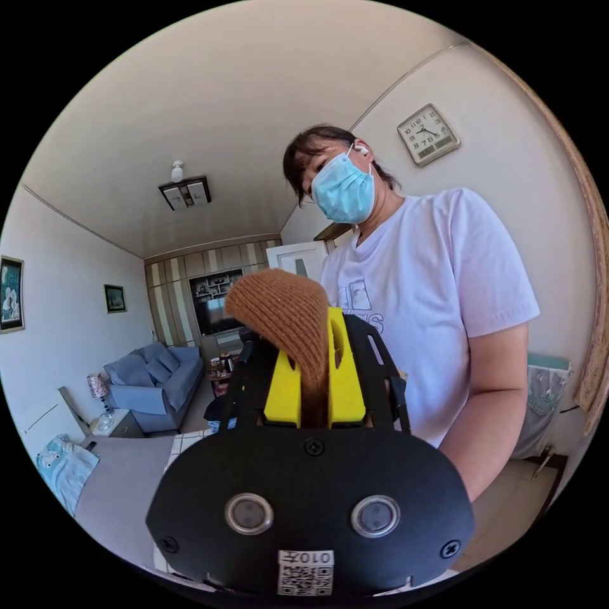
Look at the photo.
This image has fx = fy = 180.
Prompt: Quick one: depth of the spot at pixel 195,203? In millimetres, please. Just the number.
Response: 2029

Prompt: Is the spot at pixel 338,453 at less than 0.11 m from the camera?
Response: yep

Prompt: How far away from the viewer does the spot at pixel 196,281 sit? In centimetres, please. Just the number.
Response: 377.9

